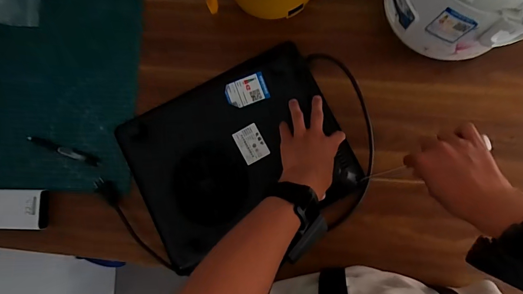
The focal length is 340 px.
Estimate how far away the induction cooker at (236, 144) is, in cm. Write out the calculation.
Edges: (138, 187), (322, 95)
Real span ≈ 33.2 cm
Span in pixels = √((322 − 138)² + (187 − 95)²) = 206 px
Depth = focal length × real span / span in pixels = 340 × 33.2 / 206 = 54.8 cm
